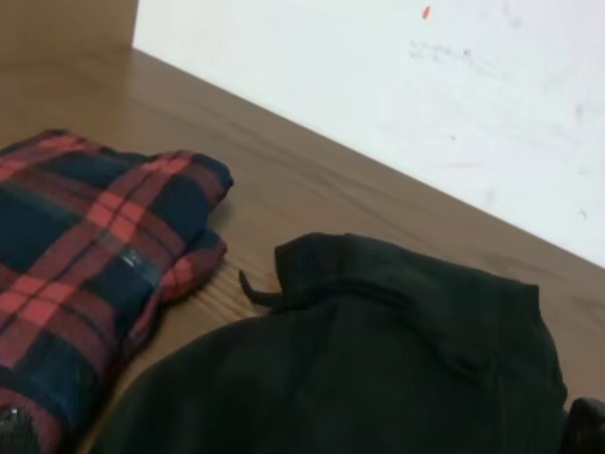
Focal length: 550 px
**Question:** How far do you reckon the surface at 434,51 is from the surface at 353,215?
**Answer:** About 208 millimeters apart.

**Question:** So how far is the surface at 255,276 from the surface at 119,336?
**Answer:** Somewhere around 141 millimeters.

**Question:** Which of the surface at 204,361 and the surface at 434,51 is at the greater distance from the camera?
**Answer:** The farther one is the surface at 434,51.

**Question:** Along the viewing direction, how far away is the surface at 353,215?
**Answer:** It's roughly 514 millimeters from the lens.

